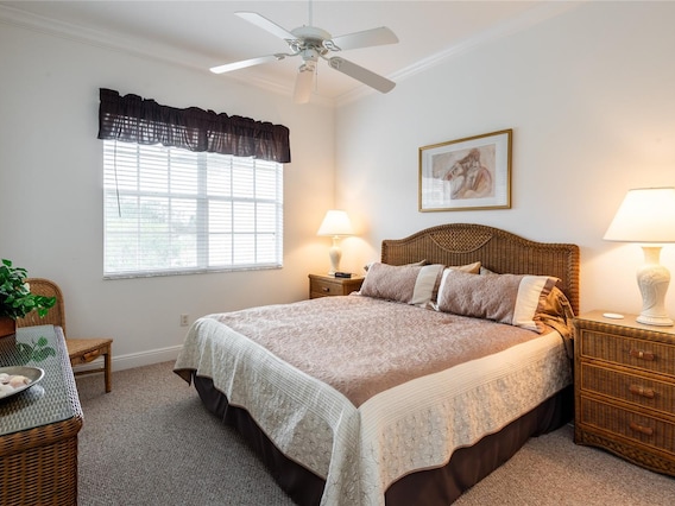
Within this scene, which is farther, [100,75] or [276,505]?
[100,75]

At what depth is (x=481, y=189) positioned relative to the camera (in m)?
3.28

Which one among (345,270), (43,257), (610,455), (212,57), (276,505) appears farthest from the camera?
(345,270)

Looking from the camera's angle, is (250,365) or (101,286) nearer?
(250,365)

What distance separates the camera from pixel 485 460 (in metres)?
1.89

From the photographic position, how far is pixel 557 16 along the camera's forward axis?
9.04 ft

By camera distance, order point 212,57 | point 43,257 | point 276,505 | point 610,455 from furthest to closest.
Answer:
point 212,57
point 43,257
point 610,455
point 276,505

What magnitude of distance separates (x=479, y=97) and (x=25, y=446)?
351 centimetres

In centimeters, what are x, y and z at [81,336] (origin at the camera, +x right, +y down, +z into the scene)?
(-212, 69, 321)

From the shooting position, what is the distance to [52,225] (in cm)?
307

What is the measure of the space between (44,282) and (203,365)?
1.52m

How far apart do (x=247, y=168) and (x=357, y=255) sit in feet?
5.10

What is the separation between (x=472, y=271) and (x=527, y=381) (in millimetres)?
1129

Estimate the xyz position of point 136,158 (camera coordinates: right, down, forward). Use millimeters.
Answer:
(-1776, -834, 3424)

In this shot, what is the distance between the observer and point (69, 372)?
1333 mm

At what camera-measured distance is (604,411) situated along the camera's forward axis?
2.17 meters

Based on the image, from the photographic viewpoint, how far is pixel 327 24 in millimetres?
2979

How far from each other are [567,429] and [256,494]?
1.93 meters

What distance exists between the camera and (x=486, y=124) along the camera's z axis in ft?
10.6

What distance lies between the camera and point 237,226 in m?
4.07

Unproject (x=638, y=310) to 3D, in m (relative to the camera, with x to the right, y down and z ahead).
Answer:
(1.92, 0.37, 2.46)

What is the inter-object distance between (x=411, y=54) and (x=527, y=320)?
251cm

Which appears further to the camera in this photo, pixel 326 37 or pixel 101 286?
pixel 101 286
